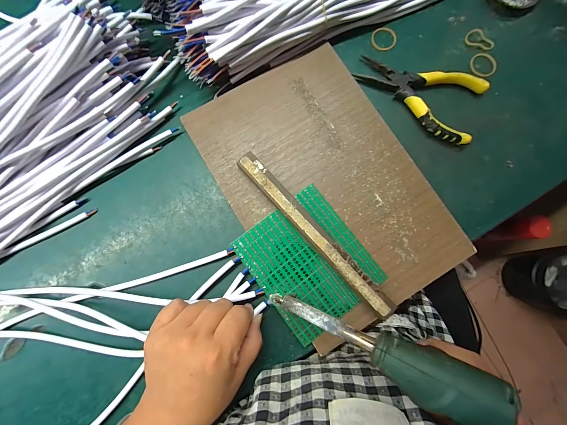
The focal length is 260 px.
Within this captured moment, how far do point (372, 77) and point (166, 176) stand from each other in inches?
10.45

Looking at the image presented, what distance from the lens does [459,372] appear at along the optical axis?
0.17m

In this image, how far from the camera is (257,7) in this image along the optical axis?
256 millimetres

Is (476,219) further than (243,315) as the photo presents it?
Yes

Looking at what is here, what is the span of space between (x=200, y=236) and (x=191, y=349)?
12.0cm

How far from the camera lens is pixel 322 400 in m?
0.20

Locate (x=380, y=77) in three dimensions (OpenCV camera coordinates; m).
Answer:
(0.114, -0.159, 0.301)

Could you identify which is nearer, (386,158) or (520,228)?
(386,158)

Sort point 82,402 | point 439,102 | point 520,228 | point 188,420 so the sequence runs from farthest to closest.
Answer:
point 520,228, point 439,102, point 82,402, point 188,420

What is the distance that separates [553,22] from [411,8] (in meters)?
0.18

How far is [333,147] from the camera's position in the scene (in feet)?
0.95

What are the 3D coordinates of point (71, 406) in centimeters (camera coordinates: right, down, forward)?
(-20.7, 18.9, 25.0)

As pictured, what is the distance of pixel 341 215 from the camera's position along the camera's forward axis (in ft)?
0.92

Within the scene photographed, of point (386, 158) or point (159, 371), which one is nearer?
point (159, 371)

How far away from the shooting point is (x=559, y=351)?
31.92 inches

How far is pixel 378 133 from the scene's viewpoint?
11.51 inches

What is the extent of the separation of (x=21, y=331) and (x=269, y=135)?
0.33 metres

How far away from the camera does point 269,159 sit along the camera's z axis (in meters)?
0.29

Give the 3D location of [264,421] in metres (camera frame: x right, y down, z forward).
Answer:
(-0.014, 0.156, 0.191)

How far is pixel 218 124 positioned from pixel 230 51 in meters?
0.07

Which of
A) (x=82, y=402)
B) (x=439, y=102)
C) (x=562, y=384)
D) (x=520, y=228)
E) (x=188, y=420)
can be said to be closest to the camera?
(x=188, y=420)

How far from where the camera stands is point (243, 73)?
11.64 inches

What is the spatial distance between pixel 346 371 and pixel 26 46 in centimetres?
40.4
